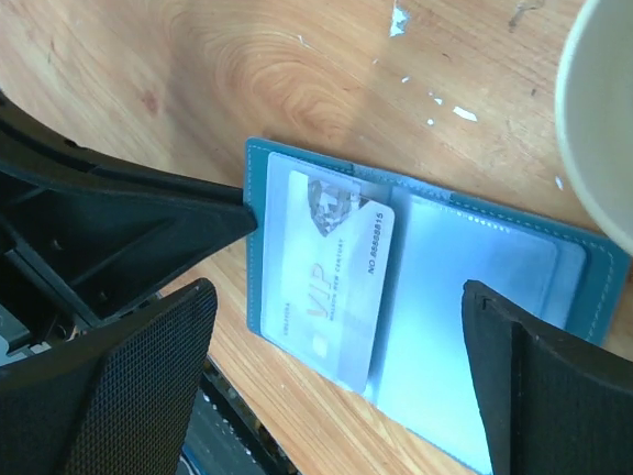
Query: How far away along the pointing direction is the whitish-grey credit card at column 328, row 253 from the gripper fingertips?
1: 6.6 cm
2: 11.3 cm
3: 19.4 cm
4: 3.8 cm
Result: 4
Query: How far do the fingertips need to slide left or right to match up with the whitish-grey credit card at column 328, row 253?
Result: left by 0.6 cm
